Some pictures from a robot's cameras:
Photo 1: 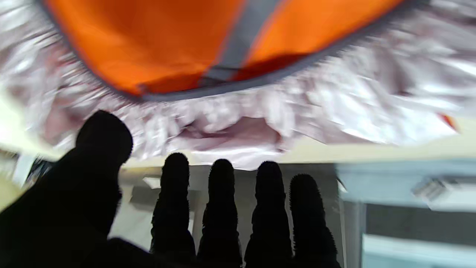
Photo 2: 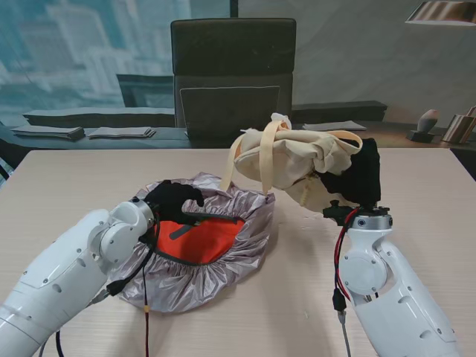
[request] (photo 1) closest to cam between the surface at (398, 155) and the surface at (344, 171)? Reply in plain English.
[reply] Between the surface at (398, 155) and the surface at (344, 171), the one that comes first in depth is the surface at (398, 155).
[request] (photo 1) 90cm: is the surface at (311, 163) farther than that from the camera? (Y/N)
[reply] N
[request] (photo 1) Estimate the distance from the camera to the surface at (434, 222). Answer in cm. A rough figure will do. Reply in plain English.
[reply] Along the camera's viewing axis, the surface at (434, 222) is 32cm out.
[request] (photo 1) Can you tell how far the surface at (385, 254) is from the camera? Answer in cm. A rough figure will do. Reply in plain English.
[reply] Seen from the camera, the surface at (385, 254) lies at a depth of 34cm.
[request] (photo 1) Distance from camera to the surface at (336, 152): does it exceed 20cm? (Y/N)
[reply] Y
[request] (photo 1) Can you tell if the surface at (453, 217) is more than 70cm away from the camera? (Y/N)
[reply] N
